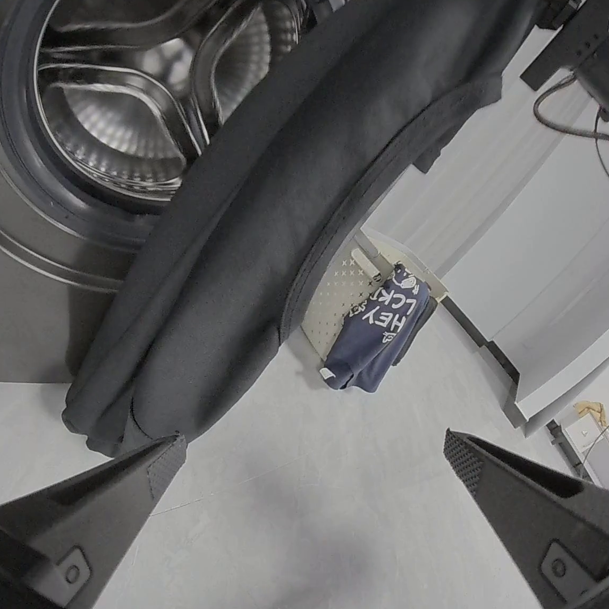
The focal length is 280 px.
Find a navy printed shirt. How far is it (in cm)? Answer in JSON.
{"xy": [381, 339], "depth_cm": 63.5}
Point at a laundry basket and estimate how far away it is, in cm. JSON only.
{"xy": [341, 289], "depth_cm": 73.7}
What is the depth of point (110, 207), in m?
0.248
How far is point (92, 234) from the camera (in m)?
0.226
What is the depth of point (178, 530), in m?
0.305
